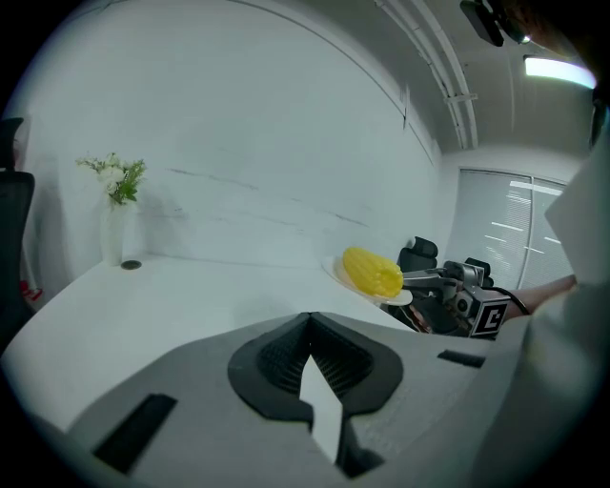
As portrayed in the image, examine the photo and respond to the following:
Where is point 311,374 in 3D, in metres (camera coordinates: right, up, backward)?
(0.009, -0.243, -0.213)

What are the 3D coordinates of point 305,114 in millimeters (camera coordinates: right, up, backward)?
(-4, 614, -550)

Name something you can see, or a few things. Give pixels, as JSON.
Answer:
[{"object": "corn", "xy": [373, 271]}, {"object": "plate", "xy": [336, 273]}]

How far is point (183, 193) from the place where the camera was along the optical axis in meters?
0.407

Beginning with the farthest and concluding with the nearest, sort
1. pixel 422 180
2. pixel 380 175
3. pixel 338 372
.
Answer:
1. pixel 422 180
2. pixel 380 175
3. pixel 338 372

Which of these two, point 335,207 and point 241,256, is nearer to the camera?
point 241,256

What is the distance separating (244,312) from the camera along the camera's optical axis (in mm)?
332

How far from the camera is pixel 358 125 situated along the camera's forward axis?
2.356ft

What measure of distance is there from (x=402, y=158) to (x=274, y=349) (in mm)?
1541

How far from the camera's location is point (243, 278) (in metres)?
0.480

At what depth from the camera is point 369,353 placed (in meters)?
0.055

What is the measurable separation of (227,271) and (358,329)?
52.9cm

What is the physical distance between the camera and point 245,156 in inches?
19.15

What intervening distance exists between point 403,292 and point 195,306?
0.436m

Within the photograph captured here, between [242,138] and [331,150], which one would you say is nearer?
[242,138]

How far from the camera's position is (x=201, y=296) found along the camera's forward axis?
32.2cm

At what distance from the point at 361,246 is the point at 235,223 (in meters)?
0.805

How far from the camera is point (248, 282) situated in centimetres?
46.9
